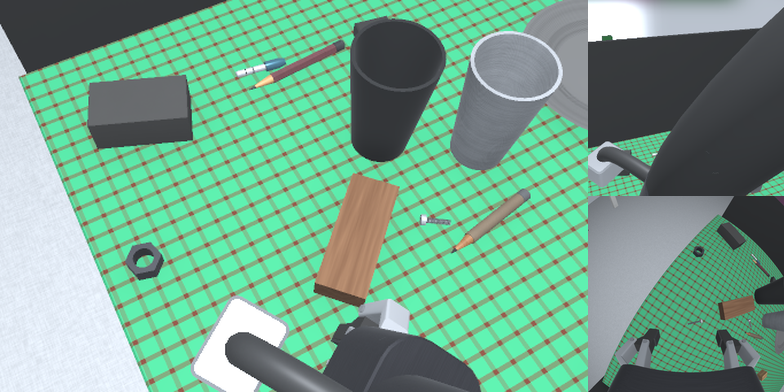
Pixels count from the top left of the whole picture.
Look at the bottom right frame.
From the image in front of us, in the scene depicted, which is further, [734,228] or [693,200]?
[693,200]

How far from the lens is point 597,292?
0.94 metres

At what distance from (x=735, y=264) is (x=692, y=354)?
273mm

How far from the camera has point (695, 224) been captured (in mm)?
1361

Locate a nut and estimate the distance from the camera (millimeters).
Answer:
[700, 250], 244 millimeters

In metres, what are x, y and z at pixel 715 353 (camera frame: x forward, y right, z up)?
(0.211, 0.074, -0.150)

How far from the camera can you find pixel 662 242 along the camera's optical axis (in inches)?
47.42

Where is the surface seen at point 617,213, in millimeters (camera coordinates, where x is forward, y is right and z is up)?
(1178, -1372, 1606)

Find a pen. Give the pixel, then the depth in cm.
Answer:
(754,335), 22.6 cm

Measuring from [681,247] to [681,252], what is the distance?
112.4 cm

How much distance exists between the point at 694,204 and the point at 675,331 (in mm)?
2336

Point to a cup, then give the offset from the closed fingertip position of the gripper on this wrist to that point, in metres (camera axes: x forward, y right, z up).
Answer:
(775, 292), offset (0.067, 0.217, 0.049)

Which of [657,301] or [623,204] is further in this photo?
[623,204]

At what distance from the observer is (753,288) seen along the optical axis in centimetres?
26.3

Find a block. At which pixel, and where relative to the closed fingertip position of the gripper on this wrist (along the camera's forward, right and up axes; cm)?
(736, 307), offset (11.1, 11.8, 1.3)

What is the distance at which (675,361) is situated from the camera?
193 millimetres

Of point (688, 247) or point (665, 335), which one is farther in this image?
point (688, 247)

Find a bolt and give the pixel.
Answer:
[696,322]

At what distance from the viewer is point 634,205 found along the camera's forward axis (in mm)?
1264

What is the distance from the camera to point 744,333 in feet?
0.76

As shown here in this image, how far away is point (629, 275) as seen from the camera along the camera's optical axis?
1.06m

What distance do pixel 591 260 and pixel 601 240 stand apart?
1.265 ft
